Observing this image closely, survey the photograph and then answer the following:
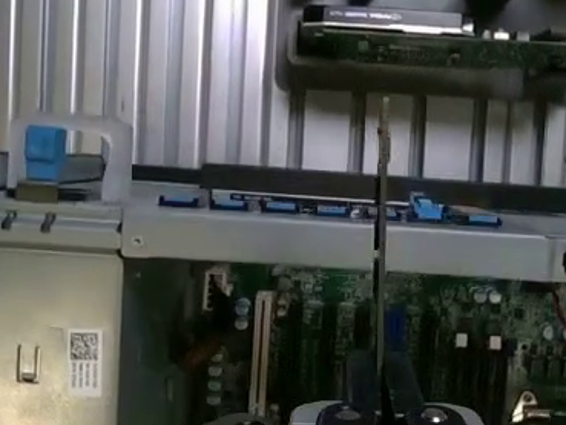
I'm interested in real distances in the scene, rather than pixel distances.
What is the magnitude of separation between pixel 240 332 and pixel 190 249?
0.551ft

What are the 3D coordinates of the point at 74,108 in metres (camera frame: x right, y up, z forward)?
(-0.132, 0.066, 0.390)

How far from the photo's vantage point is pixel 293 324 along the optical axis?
377mm

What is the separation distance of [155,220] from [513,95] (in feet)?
0.852

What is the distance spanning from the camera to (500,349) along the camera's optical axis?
0.368m

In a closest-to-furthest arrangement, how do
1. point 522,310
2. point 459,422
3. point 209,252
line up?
point 459,422
point 209,252
point 522,310

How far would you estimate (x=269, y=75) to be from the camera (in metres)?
0.384

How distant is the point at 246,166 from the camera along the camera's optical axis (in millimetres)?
375

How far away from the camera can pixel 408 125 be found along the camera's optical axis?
0.384m

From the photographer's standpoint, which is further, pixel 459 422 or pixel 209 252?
pixel 209 252

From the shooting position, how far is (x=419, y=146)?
38.5 centimetres

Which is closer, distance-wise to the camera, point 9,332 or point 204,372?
point 9,332

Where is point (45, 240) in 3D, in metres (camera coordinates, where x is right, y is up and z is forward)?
(-0.085, -0.010, 0.224)

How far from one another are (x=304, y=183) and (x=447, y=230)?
164 mm

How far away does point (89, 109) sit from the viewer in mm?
390

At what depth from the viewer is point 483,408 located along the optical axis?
373 millimetres

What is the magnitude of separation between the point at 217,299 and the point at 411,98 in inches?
6.95

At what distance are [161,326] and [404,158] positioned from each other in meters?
0.185

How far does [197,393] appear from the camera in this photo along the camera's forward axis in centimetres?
38.2

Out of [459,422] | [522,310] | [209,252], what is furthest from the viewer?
[522,310]

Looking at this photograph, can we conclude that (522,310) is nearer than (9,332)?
No

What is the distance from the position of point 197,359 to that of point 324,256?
12.5 cm

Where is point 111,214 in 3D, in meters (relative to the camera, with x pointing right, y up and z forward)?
(-0.063, 0.000, 0.226)
